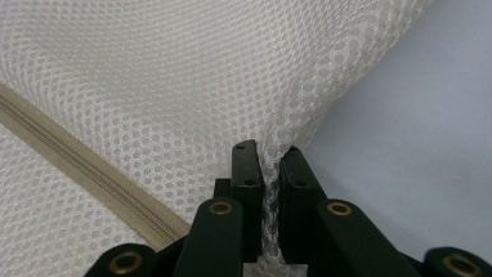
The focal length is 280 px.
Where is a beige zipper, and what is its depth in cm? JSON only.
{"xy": [143, 213], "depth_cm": 11.7}
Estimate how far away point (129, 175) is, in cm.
12.5
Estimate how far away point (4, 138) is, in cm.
16.7
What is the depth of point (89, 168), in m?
0.14
